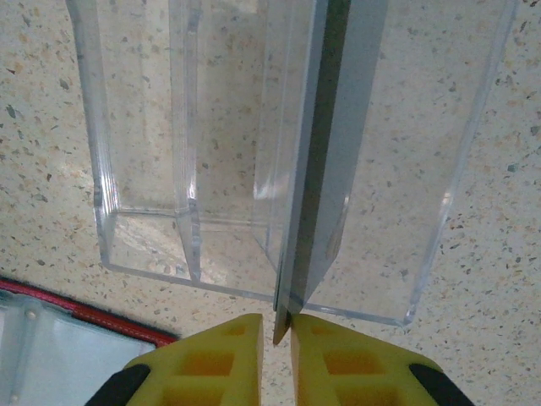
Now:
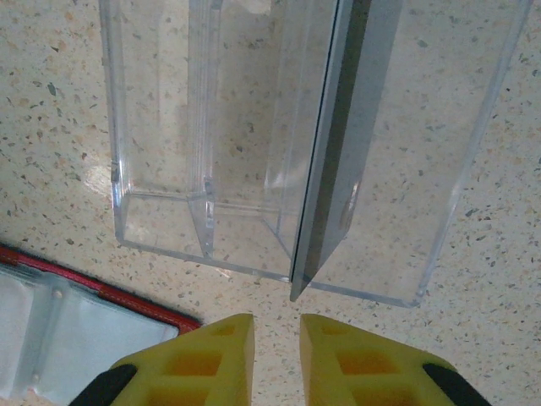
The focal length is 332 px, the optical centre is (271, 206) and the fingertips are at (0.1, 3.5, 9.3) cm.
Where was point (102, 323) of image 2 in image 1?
[79, 343]
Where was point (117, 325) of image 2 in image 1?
[94, 344]
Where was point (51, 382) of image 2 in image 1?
[31, 402]
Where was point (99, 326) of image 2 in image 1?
[75, 345]
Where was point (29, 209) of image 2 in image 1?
out of view
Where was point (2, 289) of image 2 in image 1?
out of view
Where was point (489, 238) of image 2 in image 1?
[463, 246]
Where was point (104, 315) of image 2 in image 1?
[80, 335]
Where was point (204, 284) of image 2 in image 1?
[180, 300]
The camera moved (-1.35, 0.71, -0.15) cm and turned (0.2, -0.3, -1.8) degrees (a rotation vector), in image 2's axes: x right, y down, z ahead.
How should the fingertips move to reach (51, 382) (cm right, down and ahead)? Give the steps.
In image 1: (31, 402)
Lens distortion: small
Corrected for the turn = (31, 402) rotated by (-0.2, 0.3, 1.8) degrees = (27, 395)
Parallax in x = 27 - 51 = -24 px
Pixels from centre = 27 - 271 = -244 px
Depth = (focal length * move right - pixels from centre * move ahead) / parallax = (332 * (-1.35) - (-244) * (-0.15)) / (-24) = (-448.2 - 36.6) / (-24) = -484.8 / (-24) = 20.2 cm
Right of the camera ≈ -13.6 cm
Down from the camera ≈ 10.9 cm
From the fingertips = (right, down, depth) - fingertips = (-13.6, 10.9, 20.2) - (0.1, 3.5, 9.3) = (-13.7, 7.4, 10.9) cm
If I closed now, would that point be between the fingertips? no
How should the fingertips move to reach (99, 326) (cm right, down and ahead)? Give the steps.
In image 1: (75, 345)
Lens distortion: small
Corrected for the turn = (75, 345) rotated by (-0.2, 0.3, 1.8) degrees = (73, 340)
Parallax in x = 73 - 99 = -26 px
Pixels from centre = 73 - 271 = -198 px
Depth = (focal length * move right - pixels from centre * move ahead) / parallax = (332 * (-1.35) - (-198) * (-0.15)) / (-26) = (-448.2 - 29.7) / (-26) = -477.9 / (-26) = 18.4 cm
Right of the camera ≈ -9.7 cm
Down from the camera ≈ 6.7 cm
From the fingertips = (right, down, depth) - fingertips = (-9.7, 6.7, 18.4) - (0.1, 3.5, 9.3) = (-9.8, 3.2, 9.1) cm
If I closed now, would that point be between the fingertips? no
